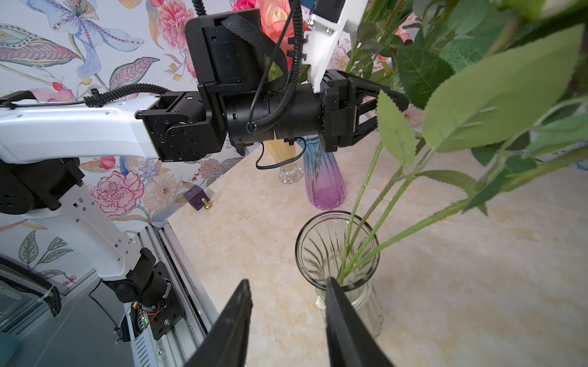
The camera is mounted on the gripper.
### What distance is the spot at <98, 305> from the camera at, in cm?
around 57.9 cm

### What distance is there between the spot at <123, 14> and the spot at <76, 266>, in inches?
around 29.1 in

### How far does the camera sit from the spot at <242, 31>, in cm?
around 16.6 cm

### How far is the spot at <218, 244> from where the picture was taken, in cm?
around 59.9 cm

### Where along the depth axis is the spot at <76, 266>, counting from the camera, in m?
around 0.662 m

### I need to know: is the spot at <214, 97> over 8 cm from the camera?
yep

